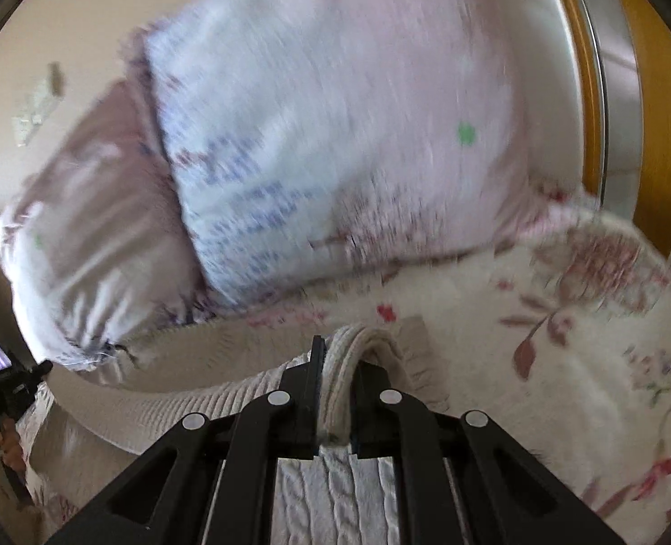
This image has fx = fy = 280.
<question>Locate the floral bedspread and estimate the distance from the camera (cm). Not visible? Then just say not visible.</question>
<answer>(560, 386), 13.4 centimeters</answer>
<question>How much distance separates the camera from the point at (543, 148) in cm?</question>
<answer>Depth: 31.4 centimeters.</answer>
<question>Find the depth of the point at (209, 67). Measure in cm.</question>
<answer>Around 19.7 centimeters.</answer>
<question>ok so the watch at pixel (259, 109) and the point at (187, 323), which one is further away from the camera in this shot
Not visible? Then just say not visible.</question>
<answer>not visible</answer>
